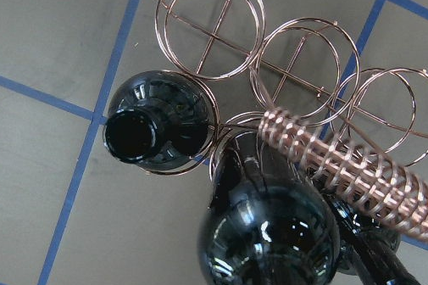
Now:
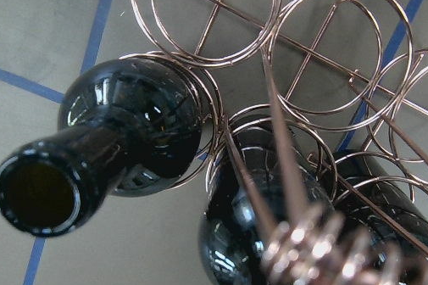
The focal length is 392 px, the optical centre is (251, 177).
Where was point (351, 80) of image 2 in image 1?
[318, 95]
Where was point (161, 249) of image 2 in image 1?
[164, 242]
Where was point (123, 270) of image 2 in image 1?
[130, 262]
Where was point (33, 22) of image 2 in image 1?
[63, 51]
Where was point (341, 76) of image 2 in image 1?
[311, 93]
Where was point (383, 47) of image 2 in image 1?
[342, 69]
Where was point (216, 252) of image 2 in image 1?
moved
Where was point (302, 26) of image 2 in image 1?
[278, 54]
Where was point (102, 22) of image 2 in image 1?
[119, 51]
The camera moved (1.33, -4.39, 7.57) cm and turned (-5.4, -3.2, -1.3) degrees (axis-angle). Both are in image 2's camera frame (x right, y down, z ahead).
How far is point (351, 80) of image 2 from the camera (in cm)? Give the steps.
Same point in image 1: (318, 95)
Lens distortion: small
Without the rotation = (318, 95) rotated by (5.4, 3.2, 1.3) degrees = (345, 56)
Disparity in y = 56 - 80 = -24 px
Pixels from centre = 56 - 177 = -121 px
Depth = (focal length × move down - pixels from centre × move ahead) / disparity = (392 × (-4.39) - (-121) × 7.57) / (-24) = (-1720.88 - (-915.97)) / (-24) = -804.91 / (-24) = 33.5 cm
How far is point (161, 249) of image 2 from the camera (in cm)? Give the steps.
Same point in image 1: (164, 242)
Lens distortion: small
Without the rotation = (164, 242) rotated by (5.4, 3.2, 1.3) degrees = (187, 202)
Disparity in y = 202 - 249 = -47 px
Pixels from centre = 202 - 177 = 25 px
Depth = (focal length × move down - pixels from centre × move ahead) / disparity = (392 × (-4.39) - 25 × 7.57) / (-47) = (-1720.88 - 189.25) / (-47) = -1910.13 / (-47) = 40.6 cm
